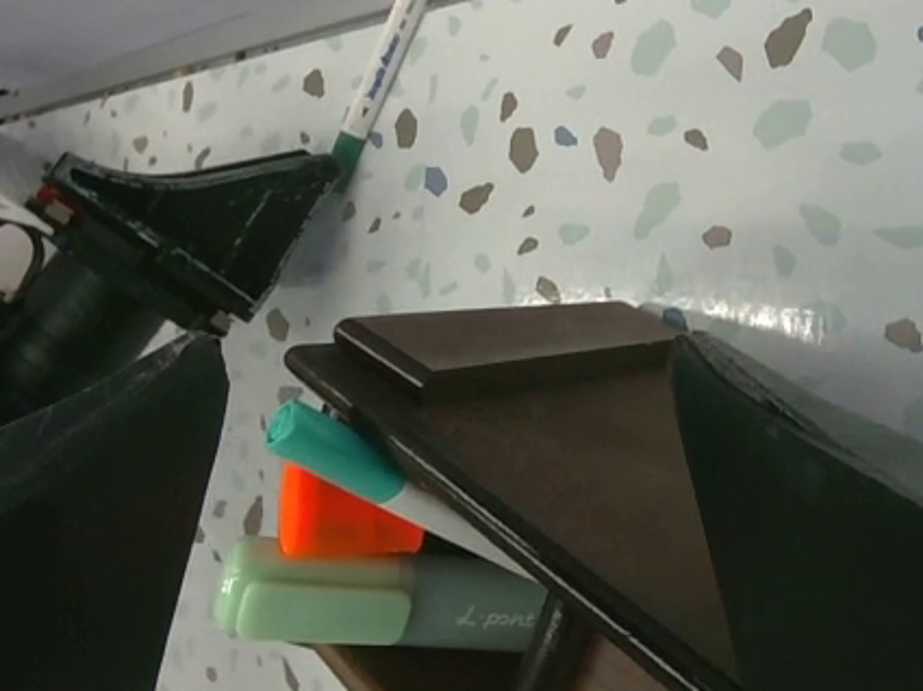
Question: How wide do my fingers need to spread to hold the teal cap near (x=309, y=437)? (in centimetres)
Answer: 1.2 cm

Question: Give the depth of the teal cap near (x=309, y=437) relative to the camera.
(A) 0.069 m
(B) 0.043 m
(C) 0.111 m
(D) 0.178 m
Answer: (D) 0.178 m

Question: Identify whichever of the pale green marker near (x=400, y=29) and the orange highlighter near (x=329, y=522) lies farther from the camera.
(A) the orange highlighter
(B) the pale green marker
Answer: (B) the pale green marker

